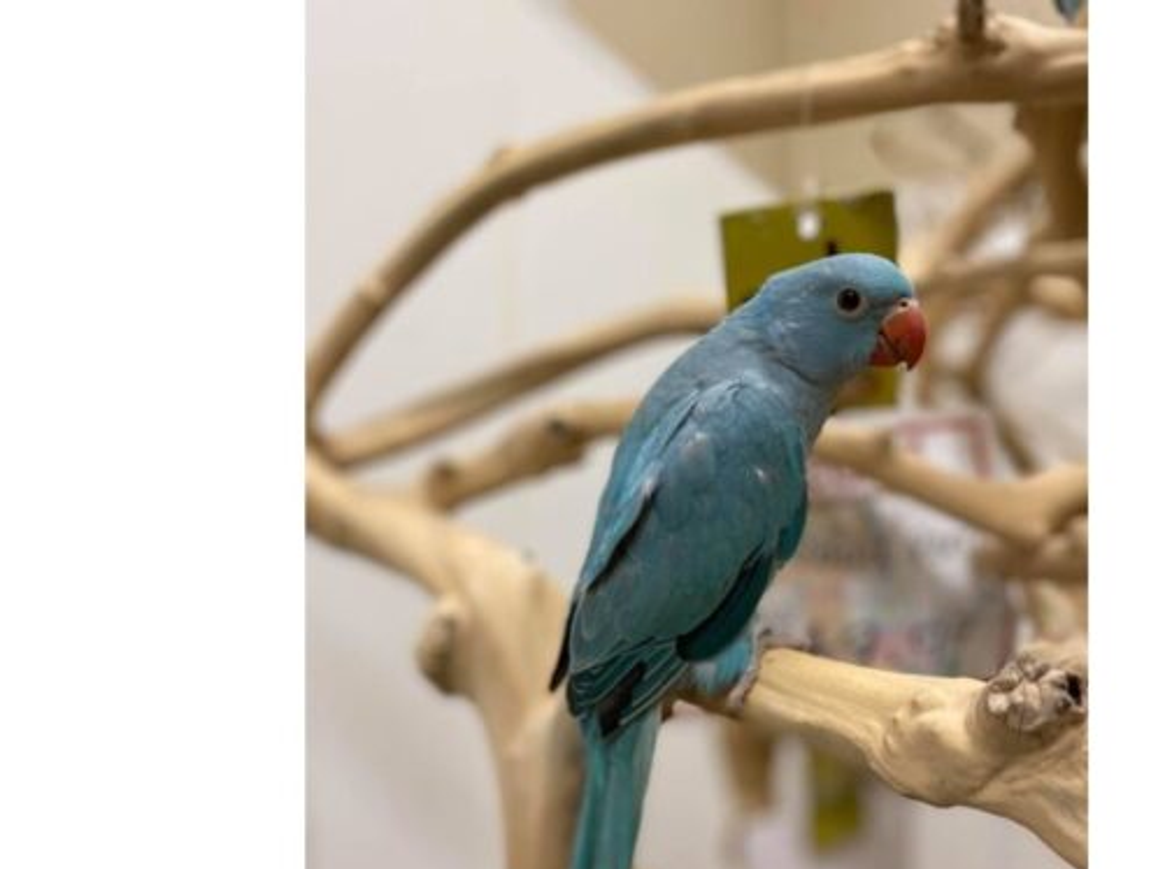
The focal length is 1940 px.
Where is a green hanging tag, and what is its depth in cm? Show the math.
Pixel: (805, 245)
Endpoints: (766, 207), (898, 386)
Size in the image = sqrt((898 - 766)**2 + (386 - 207)**2) = 222 px
True size ~ 11.0 cm
Distance from the camera = focal length * true size / size in the image = 1940 * 11.0 / 222 = 96.1 cm
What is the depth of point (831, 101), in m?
0.981
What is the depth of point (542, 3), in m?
1.096
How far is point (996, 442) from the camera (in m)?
1.171
